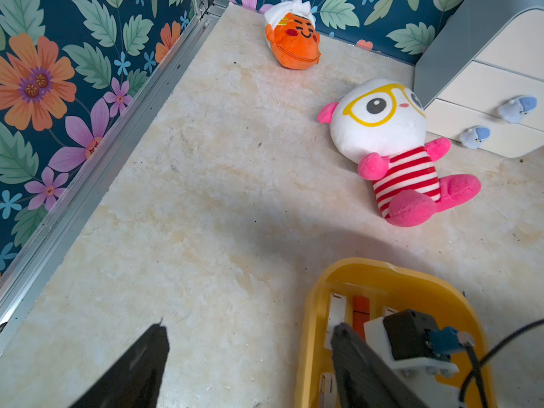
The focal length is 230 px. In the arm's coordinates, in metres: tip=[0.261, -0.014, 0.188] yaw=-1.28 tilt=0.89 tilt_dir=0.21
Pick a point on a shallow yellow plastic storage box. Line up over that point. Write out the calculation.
Shallow yellow plastic storage box: at (396, 288)
Where the gripper would land: (241, 320)
Error right in the image ≈ 0.177 m
Error up in the image ≈ 0.030 m
Image right, in the arm's axes = (cos(yaw), sin(yaw)) = (cos(-1.28), sin(-1.28)) = (0.287, -0.958)
Image up, in the arm's axes = (-sin(yaw), cos(yaw)) = (0.958, 0.287)
Move = error right · image right + error up · image up = 0.177 · (0.287, -0.958) + 0.030 · (0.958, 0.287) = (0.080, -0.161) m
Target = tip + move = (0.261, -0.014) + (0.080, -0.161) = (0.341, -0.175) m
Distance to move = √(0.080² + (-0.161)²) = 0.180 m
Lined up to begin with (within 0.02 m)? 0.180 ≥ 0.02, so no
